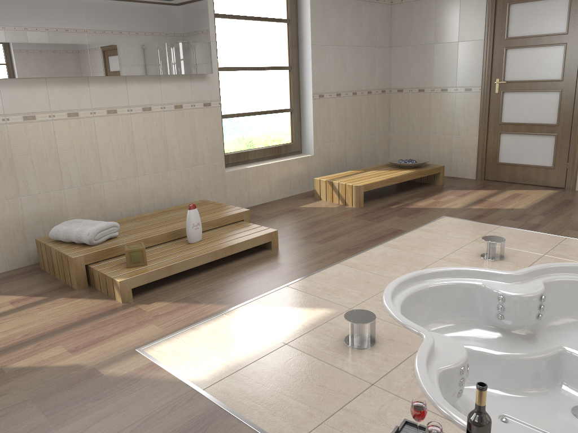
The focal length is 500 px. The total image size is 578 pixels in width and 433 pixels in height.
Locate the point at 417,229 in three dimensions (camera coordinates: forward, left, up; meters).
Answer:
(4.11, -1.05, -0.10)

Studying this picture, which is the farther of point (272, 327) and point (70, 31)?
point (70, 31)

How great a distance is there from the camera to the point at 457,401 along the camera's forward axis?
254cm

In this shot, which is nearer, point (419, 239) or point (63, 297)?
point (63, 297)

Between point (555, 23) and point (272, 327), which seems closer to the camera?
point (272, 327)

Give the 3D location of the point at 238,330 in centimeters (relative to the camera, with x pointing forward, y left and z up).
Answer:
(254, 26, -58)

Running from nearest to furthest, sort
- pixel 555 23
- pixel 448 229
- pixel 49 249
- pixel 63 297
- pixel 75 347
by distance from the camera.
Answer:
1. pixel 75 347
2. pixel 63 297
3. pixel 49 249
4. pixel 448 229
5. pixel 555 23

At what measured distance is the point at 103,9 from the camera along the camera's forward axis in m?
3.62

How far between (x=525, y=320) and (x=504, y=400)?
0.48 metres

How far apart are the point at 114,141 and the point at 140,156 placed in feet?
0.83

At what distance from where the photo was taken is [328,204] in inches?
197

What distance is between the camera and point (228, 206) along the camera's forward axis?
13.8 feet

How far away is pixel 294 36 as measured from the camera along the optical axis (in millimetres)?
5345

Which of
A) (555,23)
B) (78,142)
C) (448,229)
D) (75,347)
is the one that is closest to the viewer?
(75,347)

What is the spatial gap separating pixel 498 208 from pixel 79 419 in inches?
155

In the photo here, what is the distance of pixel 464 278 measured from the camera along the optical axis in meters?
3.19

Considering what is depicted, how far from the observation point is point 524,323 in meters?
3.00

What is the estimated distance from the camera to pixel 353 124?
6.05 metres

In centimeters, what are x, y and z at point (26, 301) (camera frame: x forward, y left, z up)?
(299, 157, -51)

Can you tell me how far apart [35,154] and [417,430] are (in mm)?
3099

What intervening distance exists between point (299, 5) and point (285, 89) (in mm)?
878

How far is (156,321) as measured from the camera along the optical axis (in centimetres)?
268

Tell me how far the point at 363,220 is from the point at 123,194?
2.04 m
